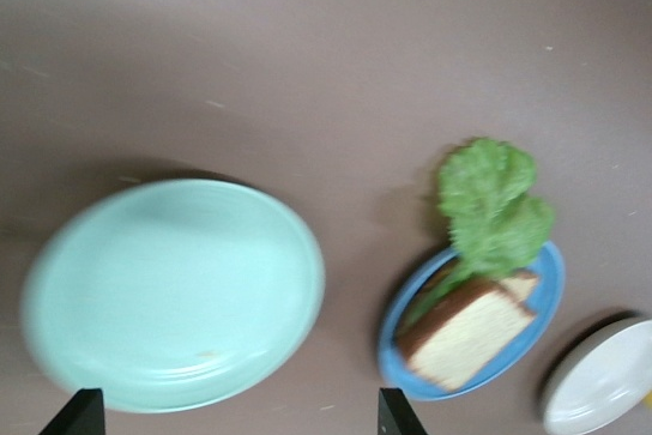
Gripper pointing at the plate at <176, 291> with under 40 millimeters of offset from its axis? (Y/N) N
From the wrist camera, does the bread slice at <480, 318> show up left or right of the gripper? right
What is the depth value of the plate at <176, 291>? I need it in mm. 342 millimeters
What is the depth value of the bread slice at <480, 318>? I need it in mm. 406 millimeters
